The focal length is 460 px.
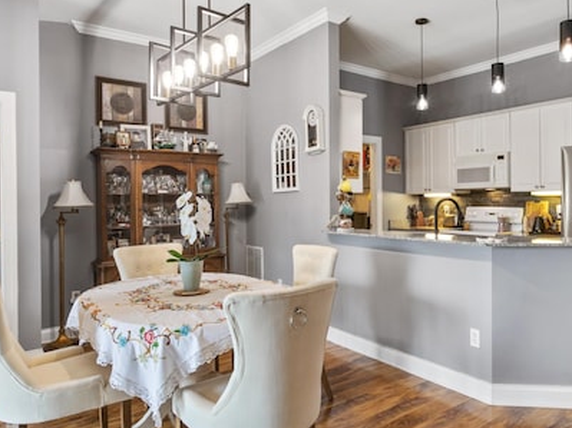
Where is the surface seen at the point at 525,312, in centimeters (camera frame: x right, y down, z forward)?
(149, 62, 275)

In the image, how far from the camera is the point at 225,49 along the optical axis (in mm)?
2428

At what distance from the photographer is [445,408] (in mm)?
2754

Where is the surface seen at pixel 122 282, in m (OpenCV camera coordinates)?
(-0.98, 0.41, 2.93)

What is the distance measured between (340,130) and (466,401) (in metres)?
2.52

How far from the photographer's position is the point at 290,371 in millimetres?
1735

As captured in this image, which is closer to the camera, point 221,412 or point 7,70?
point 221,412

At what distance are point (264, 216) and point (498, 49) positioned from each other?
10.5 ft

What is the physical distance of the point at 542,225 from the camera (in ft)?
15.7

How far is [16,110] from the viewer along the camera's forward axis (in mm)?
3843

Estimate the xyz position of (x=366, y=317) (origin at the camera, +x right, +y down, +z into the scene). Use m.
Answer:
(0.68, 0.85, 3.80)

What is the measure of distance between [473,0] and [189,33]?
8.38 feet

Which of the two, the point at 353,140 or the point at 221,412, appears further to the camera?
the point at 353,140

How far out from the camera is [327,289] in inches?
70.1

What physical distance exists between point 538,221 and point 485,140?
1076mm

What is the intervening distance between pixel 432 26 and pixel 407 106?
74.1 inches

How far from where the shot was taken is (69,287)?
4.63 metres

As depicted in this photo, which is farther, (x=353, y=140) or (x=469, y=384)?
(x=353, y=140)

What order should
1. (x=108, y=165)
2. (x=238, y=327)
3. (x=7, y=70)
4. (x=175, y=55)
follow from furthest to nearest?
(x=108, y=165) → (x=7, y=70) → (x=175, y=55) → (x=238, y=327)

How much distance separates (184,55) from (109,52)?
228cm

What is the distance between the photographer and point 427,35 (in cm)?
452

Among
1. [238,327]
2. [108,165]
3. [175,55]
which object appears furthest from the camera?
[108,165]

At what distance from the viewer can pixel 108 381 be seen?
7.18 ft
